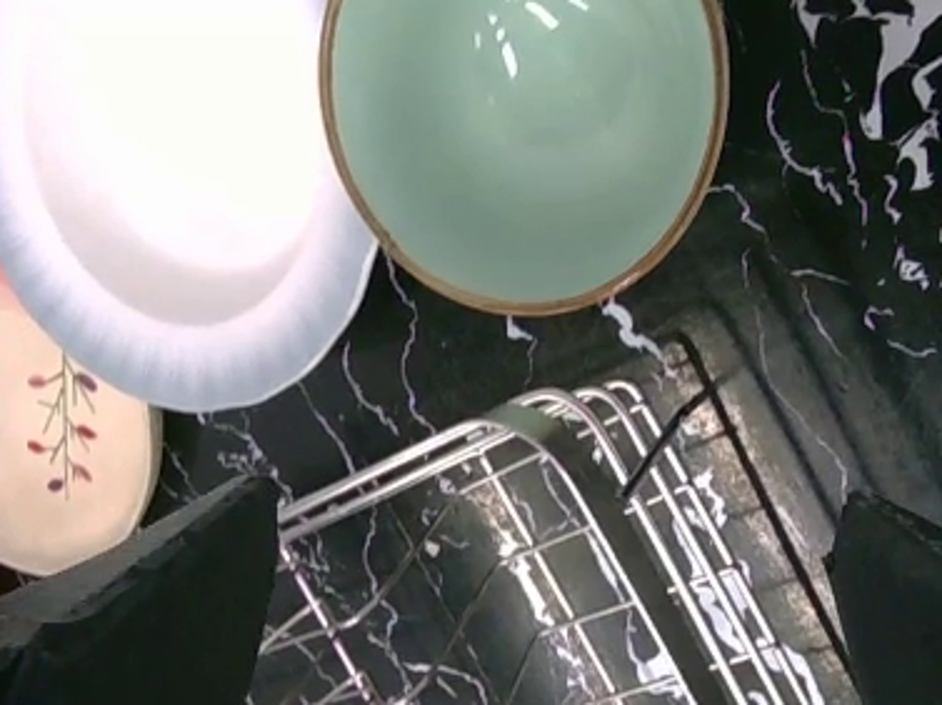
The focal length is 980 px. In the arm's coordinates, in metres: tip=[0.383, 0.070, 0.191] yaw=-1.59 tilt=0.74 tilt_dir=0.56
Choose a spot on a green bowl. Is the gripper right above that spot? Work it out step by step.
Green bowl: pixel (523, 51)
Going straight down, the gripper lands at: (809, 309)
Offset right in the picture ≈ -0.074 m
Offset up in the picture ≈ 0.077 m
Picture right, in the arm's axes = (cos(yaw), sin(yaw)) = (cos(-1.59), sin(-1.59)) = (-0.019, -1.000)
Picture up, in the arm's axes = (-sin(yaw), cos(yaw)) = (1.000, -0.019)
Move = offset right × picture right + offset up × picture up = -0.074 × (-0.019, -1.000) + 0.077 × (1.000, -0.019) = (0.078, 0.073) m
New position = tip + move = (0.383, 0.070) + (0.078, 0.073) = (0.461, 0.143) m
Length of the move = √(0.078² + 0.073²) = 0.107 m
Lined up (within 0.02 m)? 0.107 ≥ 0.02, so no
